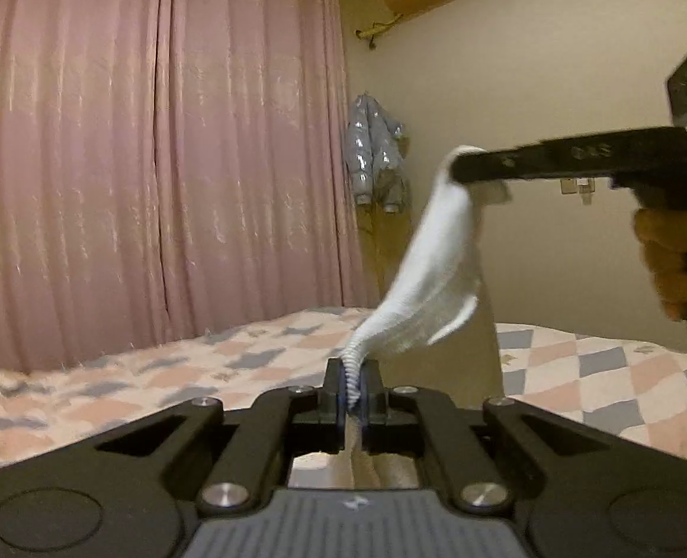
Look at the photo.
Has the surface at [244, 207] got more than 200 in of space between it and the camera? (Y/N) N
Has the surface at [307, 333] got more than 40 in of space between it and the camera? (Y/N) Y
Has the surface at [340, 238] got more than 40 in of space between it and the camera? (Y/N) Y
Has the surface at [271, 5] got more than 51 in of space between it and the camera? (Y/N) Y
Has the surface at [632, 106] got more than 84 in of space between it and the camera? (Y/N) N
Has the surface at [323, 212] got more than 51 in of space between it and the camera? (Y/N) Y
